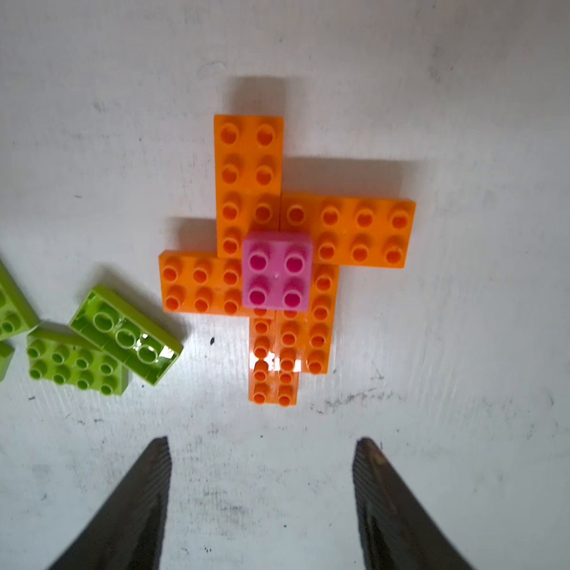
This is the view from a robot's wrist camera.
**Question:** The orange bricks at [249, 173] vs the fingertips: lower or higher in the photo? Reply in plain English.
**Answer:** The orange bricks at [249, 173] is higher in the photo.

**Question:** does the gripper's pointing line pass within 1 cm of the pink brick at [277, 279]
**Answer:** No

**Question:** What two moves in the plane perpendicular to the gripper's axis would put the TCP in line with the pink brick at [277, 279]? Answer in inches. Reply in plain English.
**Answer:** The alignment correction needed for the pink brick at [277, 279] in the gripper frame is 0.2 in to the right and 0.9 in up.

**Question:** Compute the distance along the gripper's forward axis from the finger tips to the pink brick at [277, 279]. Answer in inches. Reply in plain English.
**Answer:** The along-axis distance from the fingertips to the pink brick at [277, 279] works out to 2.7 in.

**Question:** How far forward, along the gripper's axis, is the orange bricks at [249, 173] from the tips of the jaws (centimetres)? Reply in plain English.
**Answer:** Along the gripper's pointing direction, the orange bricks at [249, 173] lies ahead of the fingertips by 9.1 cm.

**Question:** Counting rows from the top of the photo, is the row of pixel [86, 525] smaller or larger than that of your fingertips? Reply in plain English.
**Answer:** The row number is larger for pixel [86, 525].

